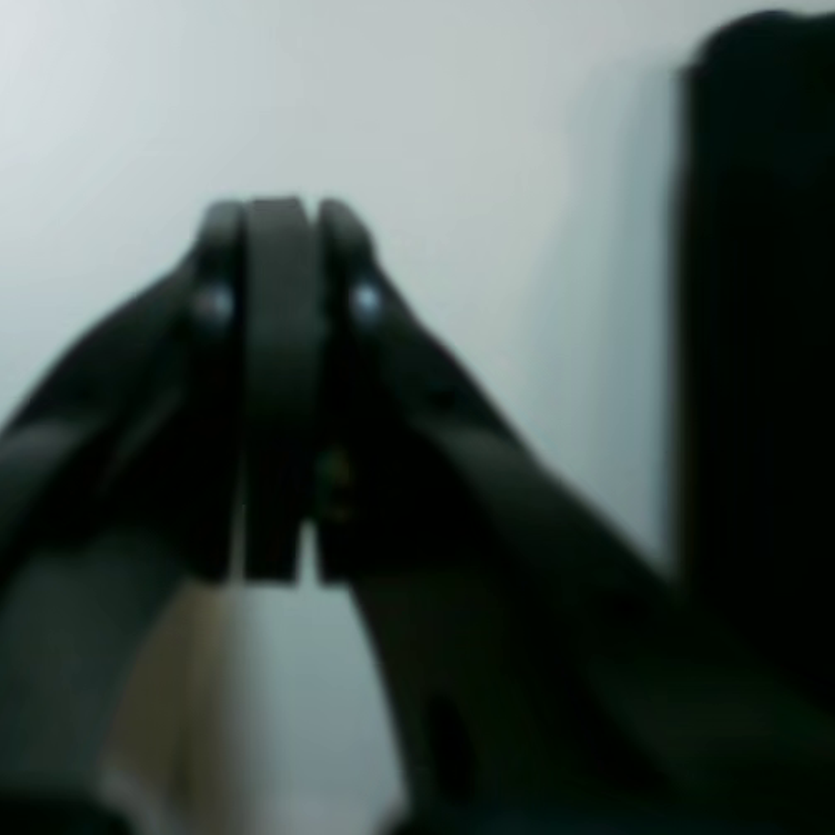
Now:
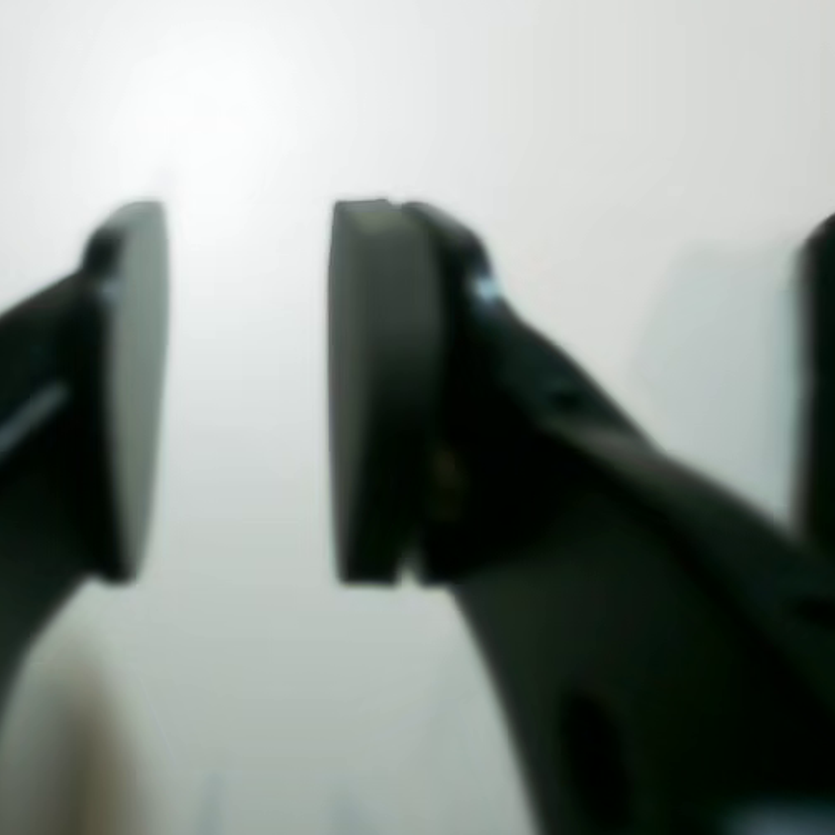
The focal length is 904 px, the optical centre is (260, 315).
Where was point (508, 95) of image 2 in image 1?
out of view
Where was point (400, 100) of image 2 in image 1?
out of view
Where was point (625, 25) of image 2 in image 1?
out of view
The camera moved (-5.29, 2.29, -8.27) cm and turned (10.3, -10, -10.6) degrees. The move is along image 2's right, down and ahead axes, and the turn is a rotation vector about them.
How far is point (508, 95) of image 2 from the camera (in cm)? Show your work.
In image 1: out of view, so can't triangulate
Depth by eye ≈ 24.6 cm
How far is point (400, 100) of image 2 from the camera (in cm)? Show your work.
In image 1: out of view, so can't triangulate
Depth by eye ≈ 23.7 cm
